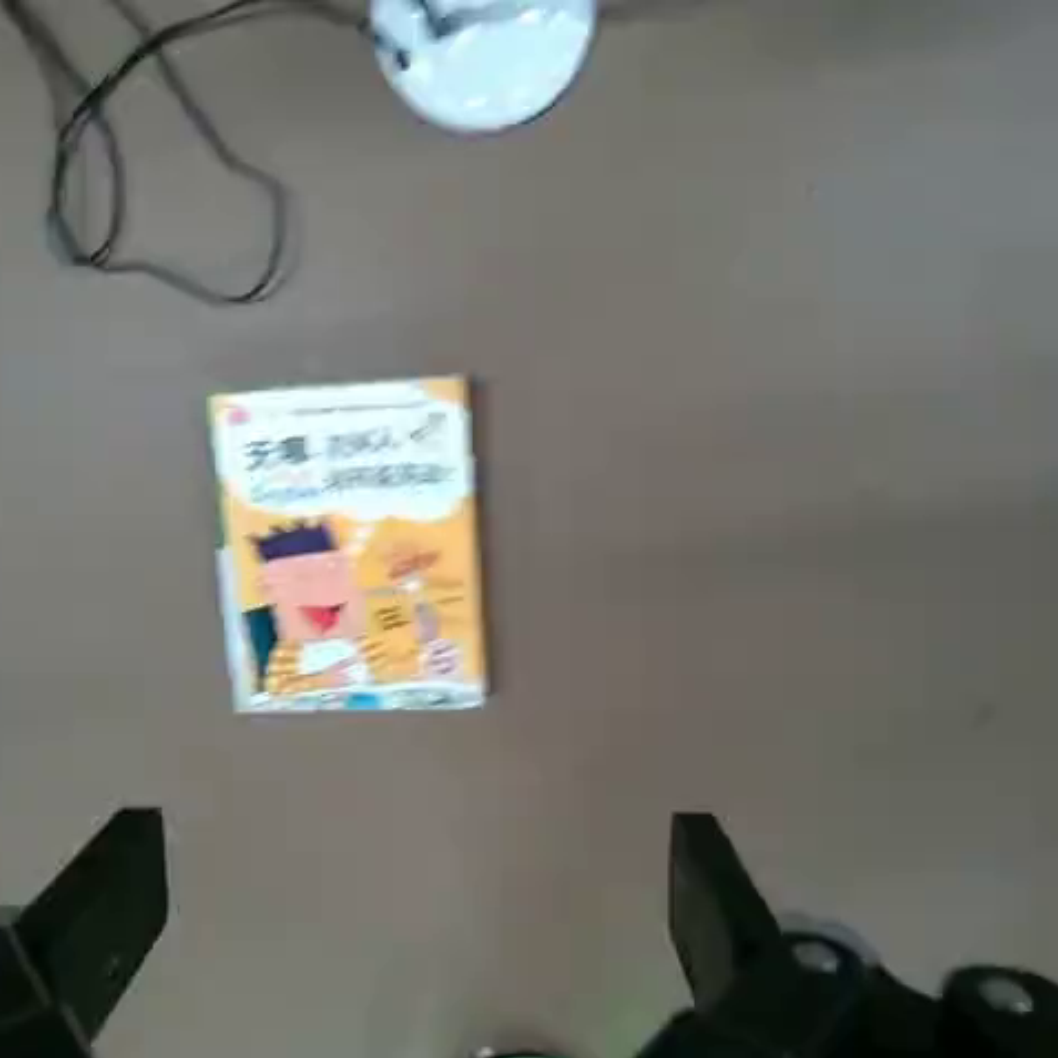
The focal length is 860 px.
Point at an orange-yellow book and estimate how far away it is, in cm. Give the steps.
Position in the image: (347, 553)
Edge pixels: (337, 386), (357, 709)
Span in pixels = sqrt((357 - 337)^2 + (709 - 386)^2) = 324 px
Actual span: about 23.3 cm
Distance from the camera = focal length * actual span / span in pixels = 860 * 23.3 / 324 = 61.8 cm
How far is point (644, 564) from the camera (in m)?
0.623
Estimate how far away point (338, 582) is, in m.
0.612
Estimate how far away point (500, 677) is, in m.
0.646
